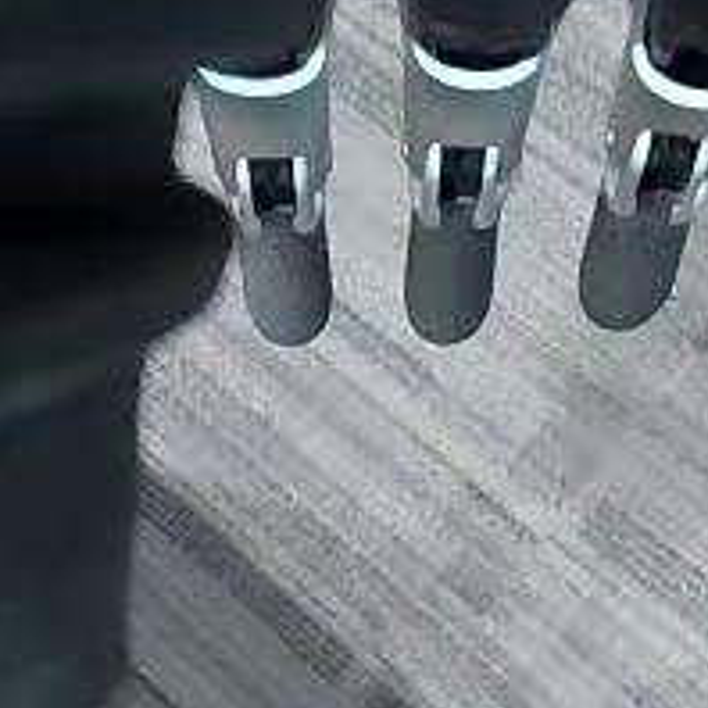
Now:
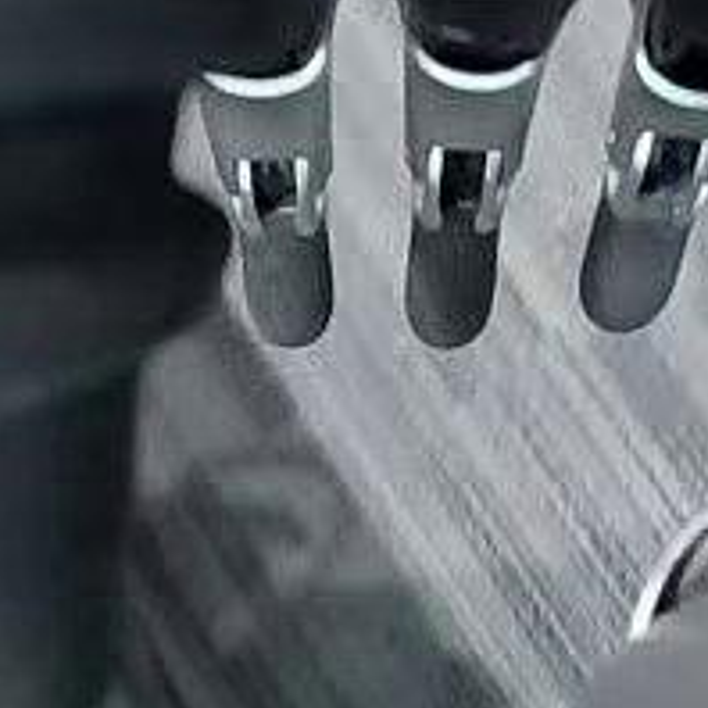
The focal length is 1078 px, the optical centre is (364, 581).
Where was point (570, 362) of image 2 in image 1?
[573, 550]
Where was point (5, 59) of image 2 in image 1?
on the gripper
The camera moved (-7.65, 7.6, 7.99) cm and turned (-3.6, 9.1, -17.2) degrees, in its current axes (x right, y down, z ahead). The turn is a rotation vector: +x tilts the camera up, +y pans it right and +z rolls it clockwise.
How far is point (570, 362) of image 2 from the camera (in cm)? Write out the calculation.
Match in image 1: (573, 550)
Lens distortion: small
Corrected for the turn = (573, 550) rotated by (3.6, -9.1, 17.2) degrees = (412, 521)
Shift in y = 521 - 362 = 159 px
Pixels from centre = 521 - 581 = -60 px
Depth = (focal length × move down - pixels from centre × move ahead) / shift = (1078 × 7.6 - (-60) × 7.99) / 159 = (8192.8 - (-479.4)) / 159 = 8672.2 / 159 = 54.5 cm
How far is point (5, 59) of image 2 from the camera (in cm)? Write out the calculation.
Match in image 1: it moves with the camera, so can't triangulate
Depth by eye ≈ 4.8 cm
